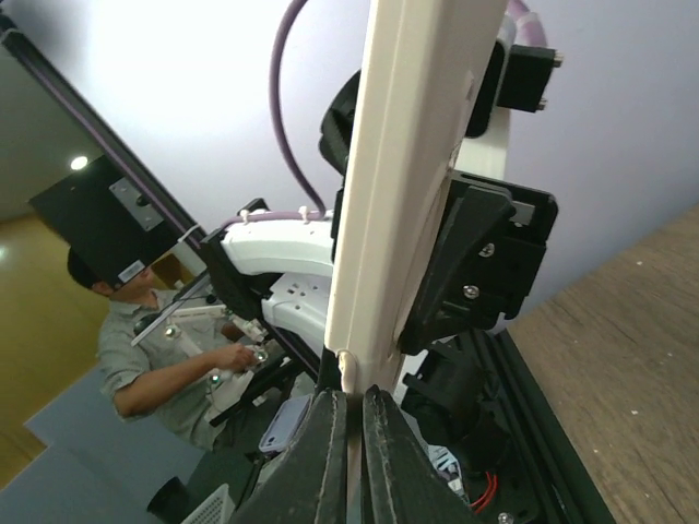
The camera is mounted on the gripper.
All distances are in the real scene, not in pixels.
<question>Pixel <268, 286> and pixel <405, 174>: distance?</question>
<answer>44.2 cm</answer>
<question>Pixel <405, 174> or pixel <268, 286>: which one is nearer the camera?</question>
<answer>pixel <405, 174></answer>
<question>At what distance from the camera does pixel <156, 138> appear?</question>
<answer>71.4 cm</answer>
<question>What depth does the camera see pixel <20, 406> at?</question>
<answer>307.4 cm</answer>
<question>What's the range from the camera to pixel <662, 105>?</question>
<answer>63.6 cm</answer>
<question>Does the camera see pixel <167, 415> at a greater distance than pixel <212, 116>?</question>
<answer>yes</answer>
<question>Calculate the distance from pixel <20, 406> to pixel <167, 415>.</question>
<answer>242.0 cm</answer>
